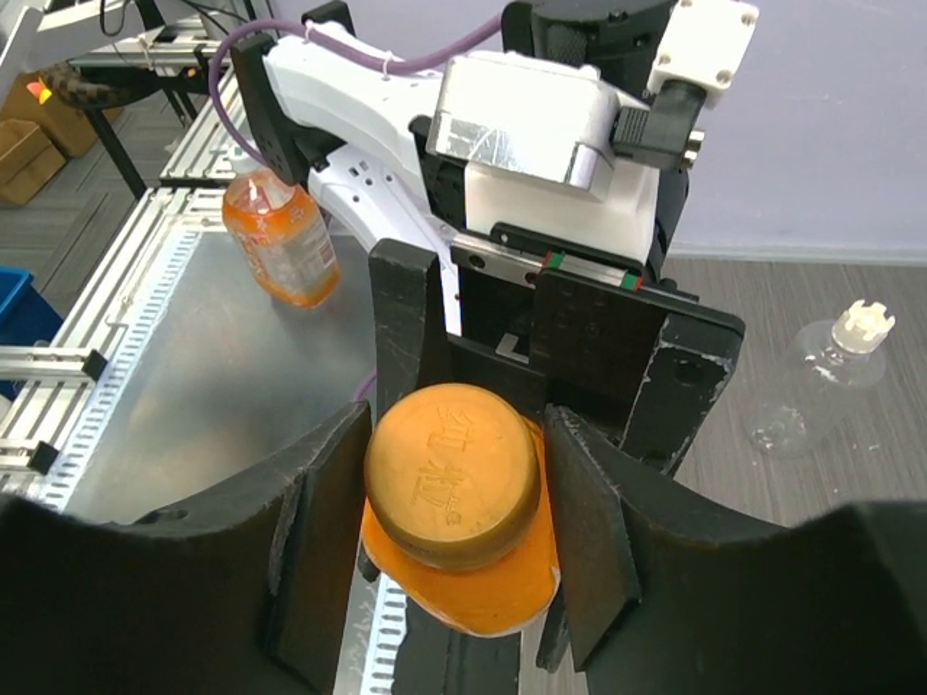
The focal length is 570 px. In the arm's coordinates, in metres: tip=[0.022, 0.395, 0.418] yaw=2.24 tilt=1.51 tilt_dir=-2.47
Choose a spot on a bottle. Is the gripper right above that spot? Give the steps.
Bottle: pixel (835, 361)
Going straight down, the gripper lands at: (488, 655)
Gap right in the picture ≈ 0.277 m
Gap up in the picture ≈ 0.180 m
Picture right, in the arm's axes = (cos(yaw), sin(yaw)) = (cos(2.24), sin(2.24)) = (-0.620, 0.784)
Picture up, in the arm's axes = (-sin(yaw), cos(yaw)) = (-0.784, -0.620)
Move = gap right × picture right + gap up × picture up = 0.277 × (-0.620, 0.784) + 0.180 × (-0.784, -0.620) = (-0.313, 0.106) m
New position = tip + move = (0.022, 0.395) + (-0.313, 0.106) = (-0.291, 0.501) m
Length of the move = √((-0.313)² + 0.106²) = 0.330 m
Lined up (within 0.02 m)? 0.330 ≥ 0.02, so no
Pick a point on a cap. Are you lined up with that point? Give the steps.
Cap: pixel (863, 326)
Going straight down, the gripper lands at: (488, 655)
Gap right in the picture ≈ 0.282 m
Gap up in the picture ≈ 0.185 m
Picture right, in the arm's axes = (cos(yaw), sin(yaw)) = (cos(2.24), sin(2.24)) = (-0.620, 0.784)
Picture up, in the arm's axes = (-sin(yaw), cos(yaw)) = (-0.784, -0.620)
Move = gap right × picture right + gap up × picture up = 0.282 × (-0.620, 0.784) + 0.185 × (-0.784, -0.620) = (-0.320, 0.106) m
New position = tip + move = (0.022, 0.395) + (-0.320, 0.106) = (-0.298, 0.501) m
Length of the move = √((-0.320)² + 0.106²) = 0.337 m
Lined up (within 0.02 m)? 0.337 ≥ 0.02, so no
